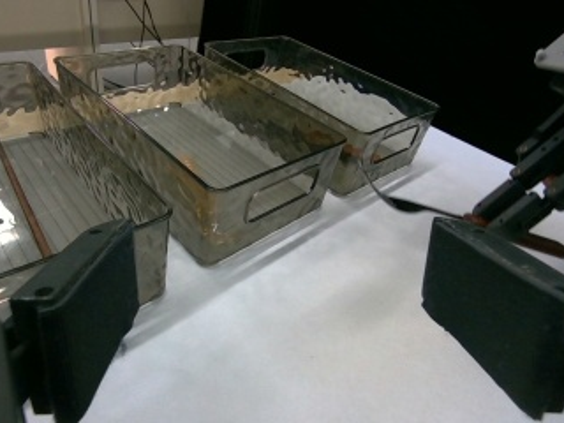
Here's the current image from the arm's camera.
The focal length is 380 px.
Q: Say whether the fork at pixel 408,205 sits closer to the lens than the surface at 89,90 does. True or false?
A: false
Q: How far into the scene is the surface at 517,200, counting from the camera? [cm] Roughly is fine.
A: It's roughly 31 centimetres from the lens.
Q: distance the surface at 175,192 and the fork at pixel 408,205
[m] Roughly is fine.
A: 0.25 metres or so.
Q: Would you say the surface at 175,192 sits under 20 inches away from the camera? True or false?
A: true
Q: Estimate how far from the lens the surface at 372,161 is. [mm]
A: Roughly 411 millimetres from the viewpoint.
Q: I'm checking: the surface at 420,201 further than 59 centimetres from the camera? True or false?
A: false
